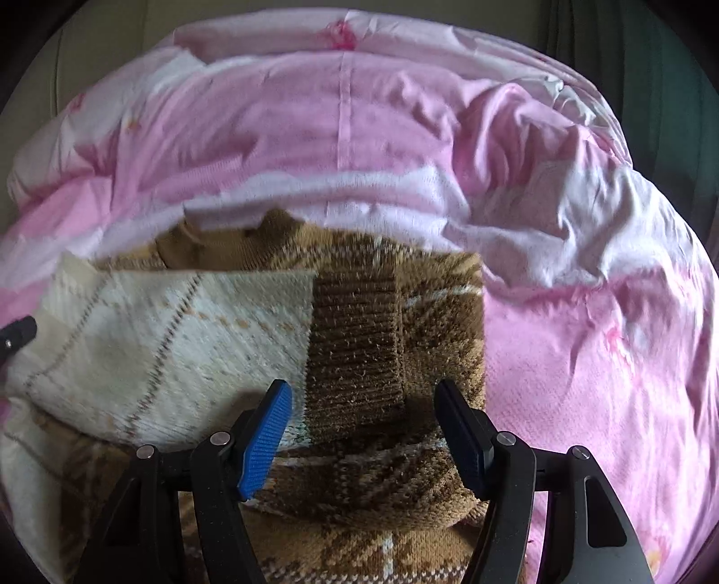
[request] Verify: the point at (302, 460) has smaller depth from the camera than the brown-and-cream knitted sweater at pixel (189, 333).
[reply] Yes.
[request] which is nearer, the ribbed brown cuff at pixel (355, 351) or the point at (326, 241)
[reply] The ribbed brown cuff at pixel (355, 351).
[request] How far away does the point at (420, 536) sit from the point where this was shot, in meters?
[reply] 0.092 m.
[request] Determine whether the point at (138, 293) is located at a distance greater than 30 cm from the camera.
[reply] No.
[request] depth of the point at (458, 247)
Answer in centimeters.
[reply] 20.8 cm.
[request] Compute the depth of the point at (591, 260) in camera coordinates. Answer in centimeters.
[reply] 17.7 cm.
